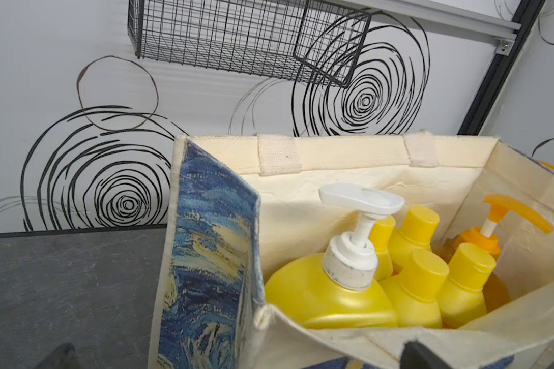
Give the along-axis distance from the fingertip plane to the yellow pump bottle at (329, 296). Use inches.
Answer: 4.3 inches
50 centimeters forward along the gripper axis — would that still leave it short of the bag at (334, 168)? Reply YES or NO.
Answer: NO
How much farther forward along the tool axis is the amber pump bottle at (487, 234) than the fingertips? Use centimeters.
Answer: 20.1 centimeters
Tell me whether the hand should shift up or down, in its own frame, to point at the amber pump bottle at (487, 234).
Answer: down
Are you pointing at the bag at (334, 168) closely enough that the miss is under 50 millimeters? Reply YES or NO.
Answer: NO
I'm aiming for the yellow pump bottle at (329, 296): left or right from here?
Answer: right
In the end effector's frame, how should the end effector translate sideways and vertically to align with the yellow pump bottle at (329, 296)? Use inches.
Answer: 2.5 inches to the right, then 3.9 inches down
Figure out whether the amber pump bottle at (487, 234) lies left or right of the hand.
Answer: right
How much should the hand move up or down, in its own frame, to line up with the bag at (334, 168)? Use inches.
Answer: 2.3 inches down
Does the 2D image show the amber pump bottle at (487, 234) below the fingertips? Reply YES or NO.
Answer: NO
